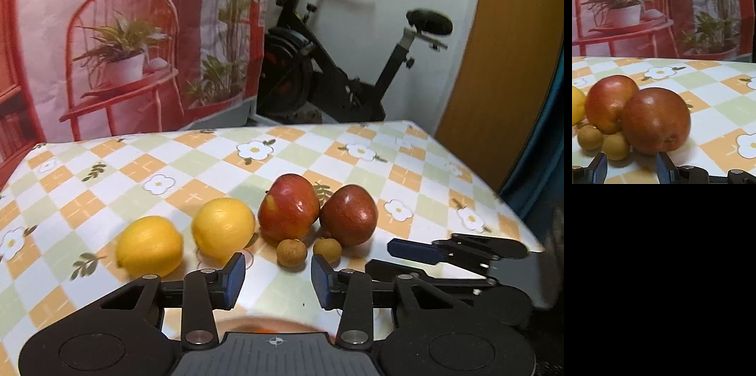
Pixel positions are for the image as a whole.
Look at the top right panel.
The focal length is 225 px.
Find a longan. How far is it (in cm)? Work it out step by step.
Pixel: (616, 146)
Edge pixels: (606, 135), (624, 159)
Apparent size = √((624 - 606)² + (159 - 135)²) = 30 px
Physical size ≈ 2.8 cm
Depth = focal length × physical size / apparent size = 225 × 2.8 / 30 = 21.0 cm
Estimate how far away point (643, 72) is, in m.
0.401
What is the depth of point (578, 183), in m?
0.096
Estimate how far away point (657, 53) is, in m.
1.000
